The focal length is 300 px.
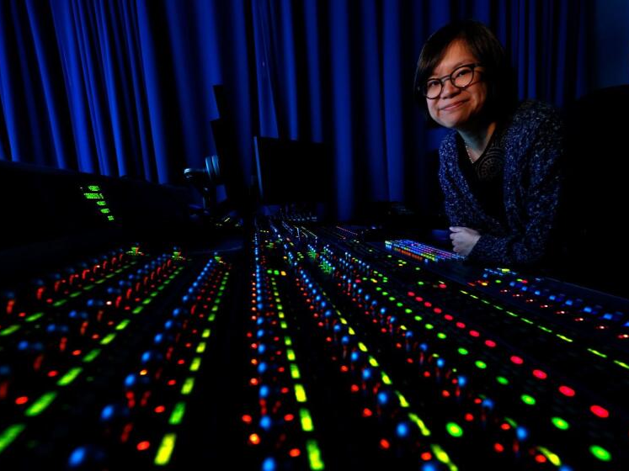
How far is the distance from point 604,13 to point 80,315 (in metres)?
3.89

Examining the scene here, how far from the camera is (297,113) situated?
2148 millimetres

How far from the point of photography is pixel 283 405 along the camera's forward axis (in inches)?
9.7

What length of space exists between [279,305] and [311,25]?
2.30 metres

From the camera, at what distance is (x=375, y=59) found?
7.24ft

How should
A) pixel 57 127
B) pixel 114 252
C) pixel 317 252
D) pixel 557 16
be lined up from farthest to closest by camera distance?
pixel 557 16 → pixel 57 127 → pixel 317 252 → pixel 114 252

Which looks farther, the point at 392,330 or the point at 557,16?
the point at 557,16

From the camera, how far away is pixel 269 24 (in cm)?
213

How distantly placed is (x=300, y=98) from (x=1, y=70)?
1970 mm

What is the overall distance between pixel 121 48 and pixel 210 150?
88 cm

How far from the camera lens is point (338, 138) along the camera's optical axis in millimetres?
2207

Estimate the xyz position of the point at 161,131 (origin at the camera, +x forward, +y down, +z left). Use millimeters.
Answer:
(2016, -691, 1016)

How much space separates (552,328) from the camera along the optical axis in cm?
37

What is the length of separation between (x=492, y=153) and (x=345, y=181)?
122 centimetres

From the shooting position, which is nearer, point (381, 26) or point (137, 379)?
point (137, 379)

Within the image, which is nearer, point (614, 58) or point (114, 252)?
point (114, 252)

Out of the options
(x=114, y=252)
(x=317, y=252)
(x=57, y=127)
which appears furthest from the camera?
(x=57, y=127)

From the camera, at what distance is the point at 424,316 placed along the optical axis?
41 cm

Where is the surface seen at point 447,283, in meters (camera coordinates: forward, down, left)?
(0.54, 0.09, -0.24)

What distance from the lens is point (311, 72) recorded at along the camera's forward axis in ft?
7.07

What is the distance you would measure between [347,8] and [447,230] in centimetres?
173

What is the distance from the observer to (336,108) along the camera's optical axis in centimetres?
221

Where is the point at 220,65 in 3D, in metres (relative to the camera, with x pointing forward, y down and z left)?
(2.06, -1.16, 0.64)
